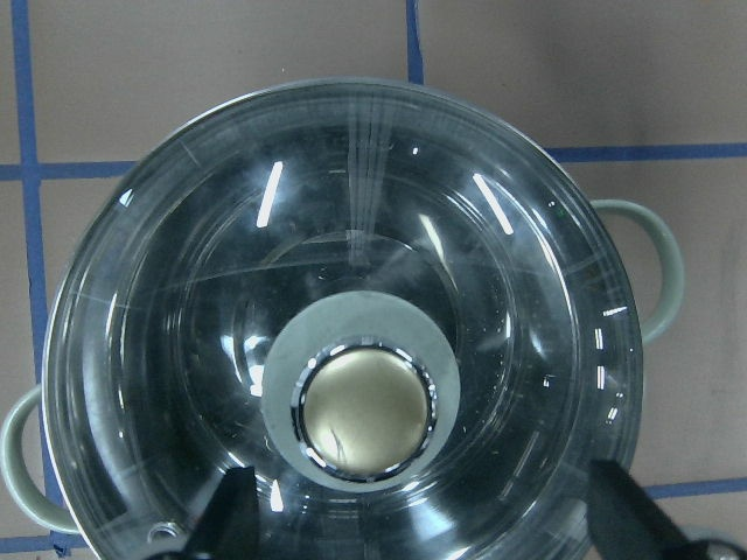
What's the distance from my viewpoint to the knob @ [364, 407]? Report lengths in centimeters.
Looks like 16.0 cm.
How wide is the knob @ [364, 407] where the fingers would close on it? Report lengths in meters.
Probably around 0.038 m.
